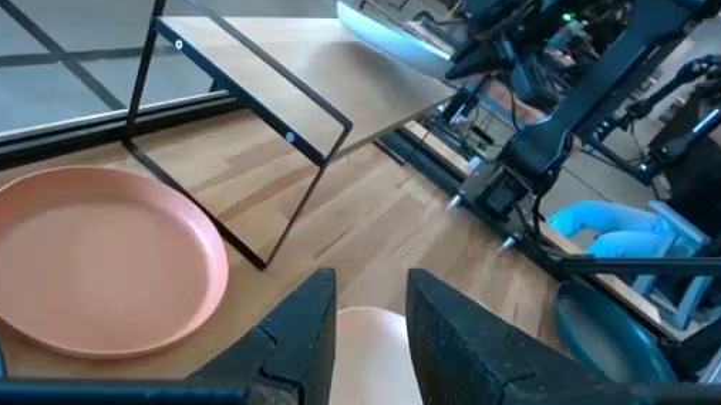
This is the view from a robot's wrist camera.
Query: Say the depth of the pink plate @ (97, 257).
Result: 356 millimetres
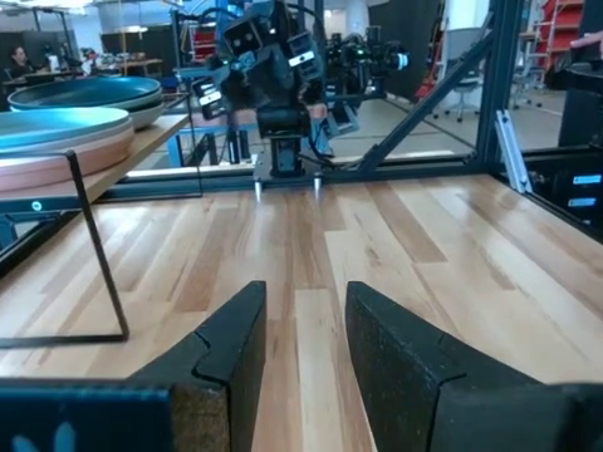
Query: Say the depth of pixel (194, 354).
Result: 64 millimetres
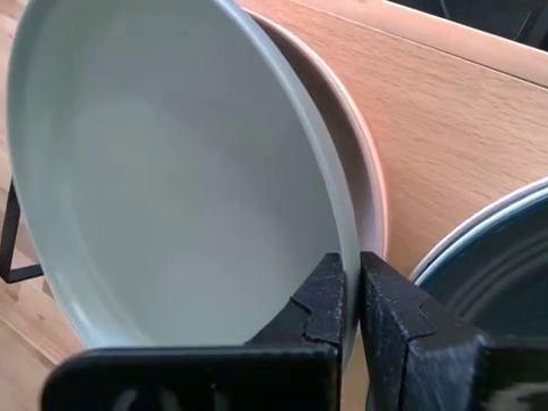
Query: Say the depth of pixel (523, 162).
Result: 130 millimetres
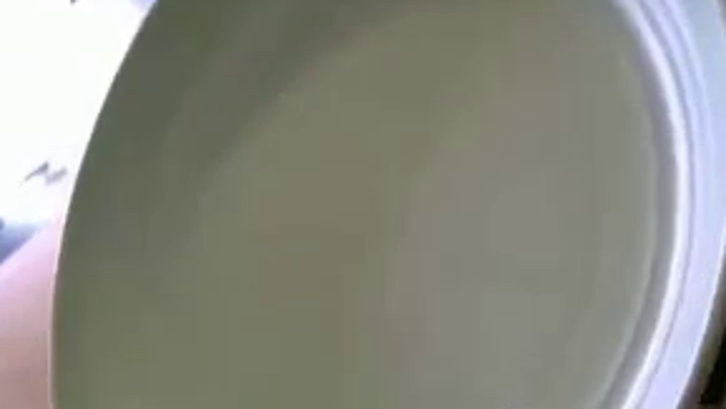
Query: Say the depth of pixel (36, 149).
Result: 2716 millimetres
